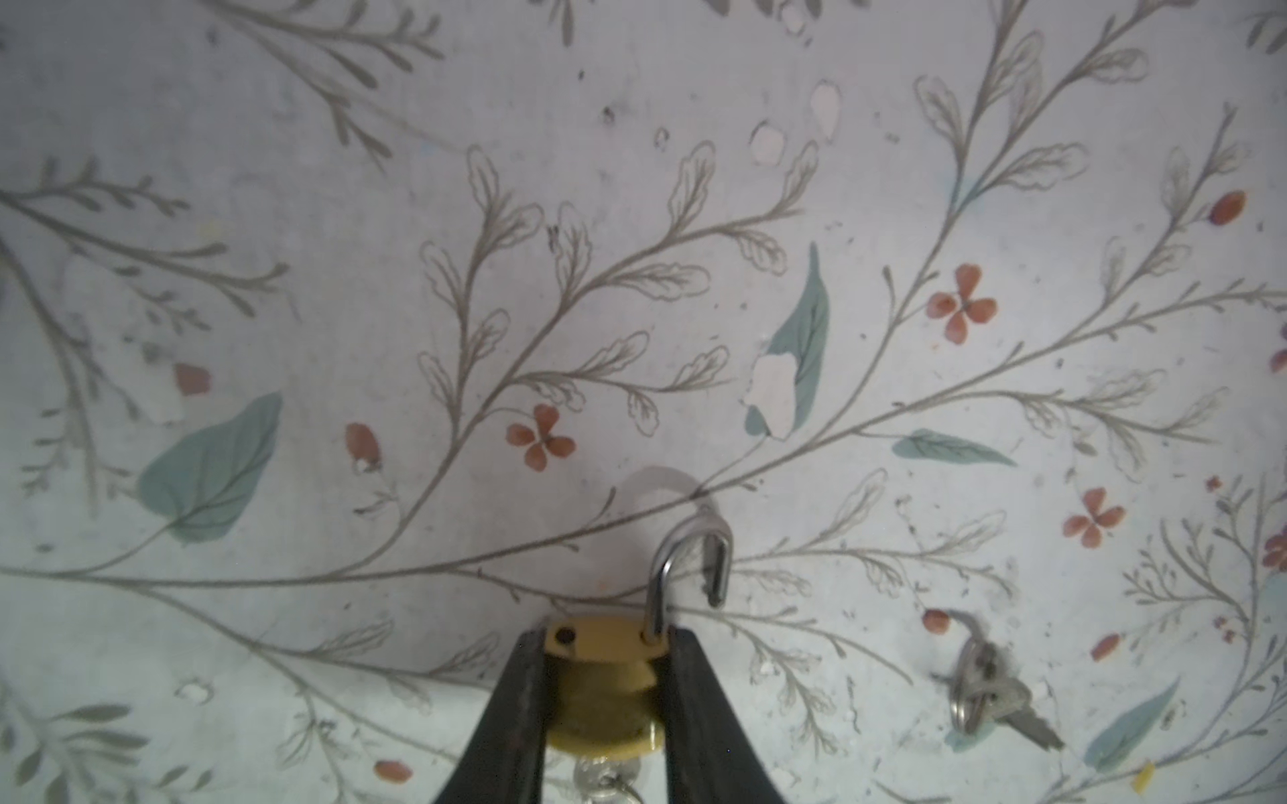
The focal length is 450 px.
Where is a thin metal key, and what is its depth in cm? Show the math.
Pixel: (989, 696)
Edge pixels: (964, 733), (1025, 686)
Size in the image = sqrt((1025 - 964)^2 + (733 - 686)^2) = 77 px
True size: about 1.9 cm
Distance = focal length * true size / size in the image = 450 * 1.9 / 77 = 11.1 cm
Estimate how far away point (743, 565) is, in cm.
9.9
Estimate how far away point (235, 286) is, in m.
0.077
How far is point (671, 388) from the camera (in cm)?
8.8
